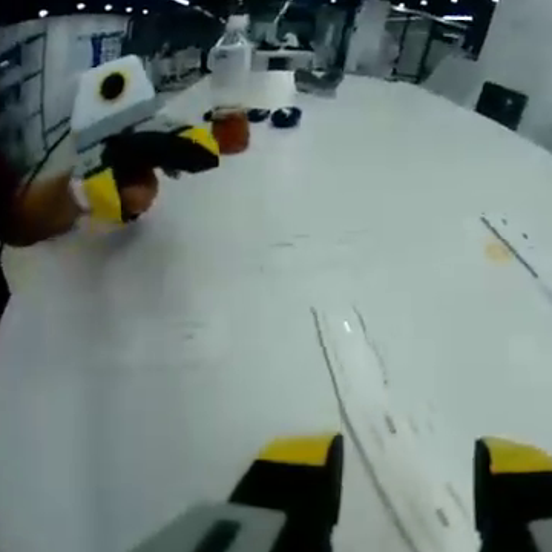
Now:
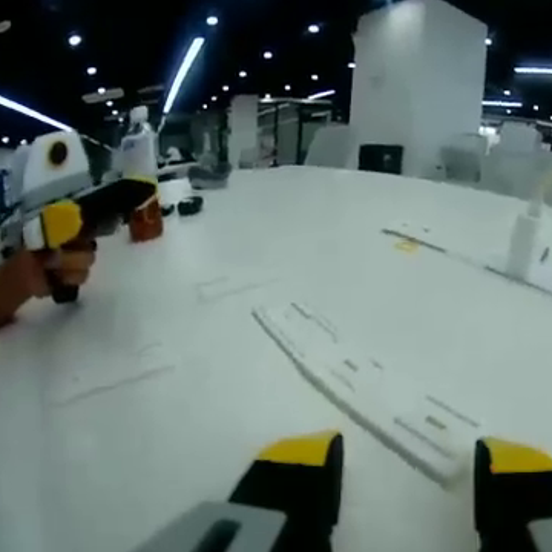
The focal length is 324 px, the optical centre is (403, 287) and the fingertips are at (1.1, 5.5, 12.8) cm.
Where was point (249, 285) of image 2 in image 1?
[319, 261]
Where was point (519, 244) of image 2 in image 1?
out of view
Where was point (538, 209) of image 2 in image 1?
out of view
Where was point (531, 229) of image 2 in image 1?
out of view
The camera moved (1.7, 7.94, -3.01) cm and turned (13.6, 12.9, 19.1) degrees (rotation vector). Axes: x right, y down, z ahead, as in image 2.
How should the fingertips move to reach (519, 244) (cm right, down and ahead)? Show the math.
Same point in image 1: out of view, so can't triangulate
Depth by eye ≈ 30.4 cm
Right of the camera ≈ 11.4 cm
Down from the camera ≈ -4.2 cm
Offset = (right, down, depth) - fingertips = (11.4, -4.2, 30.4) - (1.1, 5.5, 12.8) = (10.3, -9.7, 17.6) cm
Between the fingers? no
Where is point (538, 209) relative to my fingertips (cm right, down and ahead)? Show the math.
Same point in image 1: out of view, so can't triangulate
Depth by eye ≈ 29.5 cm
Right of the camera ≈ 13.4 cm
Down from the camera ≈ -7.8 cm
Offset = (right, down, depth) - fingertips = (13.4, -7.8, 29.5) - (1.1, 5.5, 12.8) = (12.3, -13.3, 16.7) cm
Between the fingers? no
